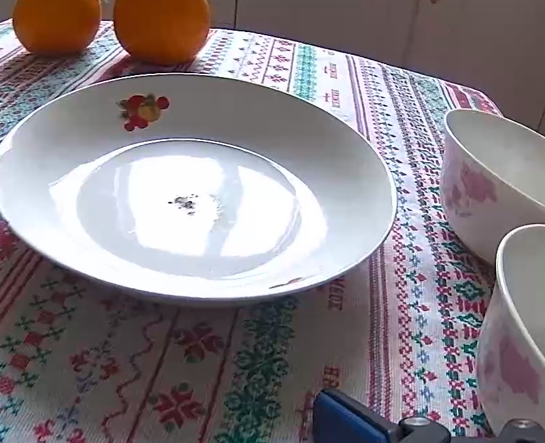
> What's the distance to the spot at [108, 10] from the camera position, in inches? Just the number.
38.6
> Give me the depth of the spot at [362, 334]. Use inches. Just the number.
7.5
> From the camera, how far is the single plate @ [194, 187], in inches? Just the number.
9.7
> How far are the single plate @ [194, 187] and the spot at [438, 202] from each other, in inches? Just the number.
5.8
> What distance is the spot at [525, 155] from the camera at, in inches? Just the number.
10.8
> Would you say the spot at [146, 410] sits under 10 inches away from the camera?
Yes
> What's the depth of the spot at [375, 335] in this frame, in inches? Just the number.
7.5
